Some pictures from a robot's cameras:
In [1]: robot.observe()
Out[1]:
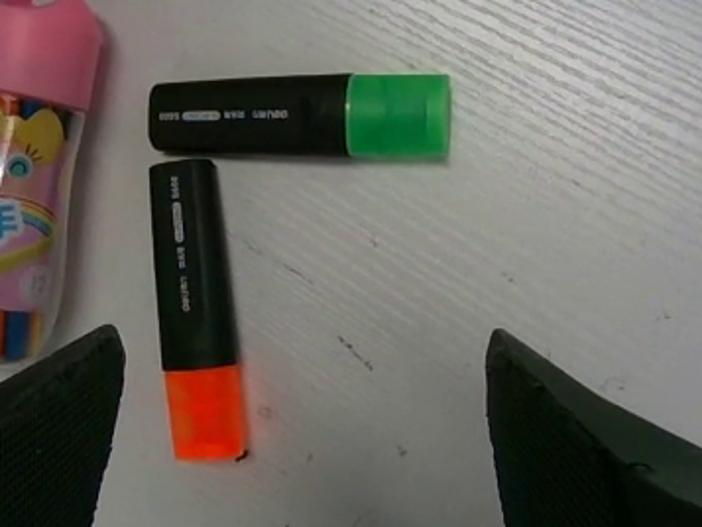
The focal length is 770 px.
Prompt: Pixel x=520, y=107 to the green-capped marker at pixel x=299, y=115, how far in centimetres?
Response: approx. 7.2 cm

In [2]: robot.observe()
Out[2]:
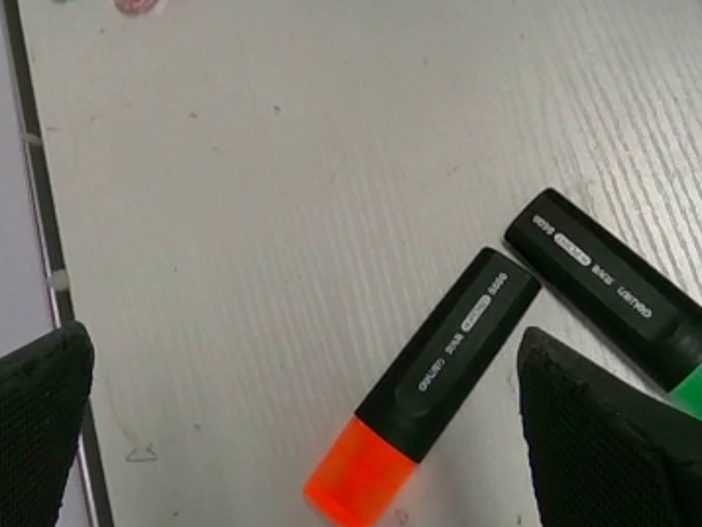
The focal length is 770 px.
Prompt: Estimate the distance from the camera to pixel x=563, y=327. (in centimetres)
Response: approx. 26.1 cm

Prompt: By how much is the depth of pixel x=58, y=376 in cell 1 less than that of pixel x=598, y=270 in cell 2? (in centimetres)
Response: 13.3 cm

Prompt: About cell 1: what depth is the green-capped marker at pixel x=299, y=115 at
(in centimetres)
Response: approx. 25.2 cm

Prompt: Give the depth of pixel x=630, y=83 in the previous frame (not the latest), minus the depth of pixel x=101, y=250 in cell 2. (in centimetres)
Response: -6.1 cm

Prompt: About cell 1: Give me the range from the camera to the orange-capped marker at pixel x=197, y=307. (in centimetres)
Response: approx. 26.5 cm

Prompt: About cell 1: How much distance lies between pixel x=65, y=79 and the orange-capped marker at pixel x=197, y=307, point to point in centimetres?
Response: approx. 9.0 cm

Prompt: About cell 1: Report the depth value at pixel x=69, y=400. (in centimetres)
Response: approx. 12.0 cm

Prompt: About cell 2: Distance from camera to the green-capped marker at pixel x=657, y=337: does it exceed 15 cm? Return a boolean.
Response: true

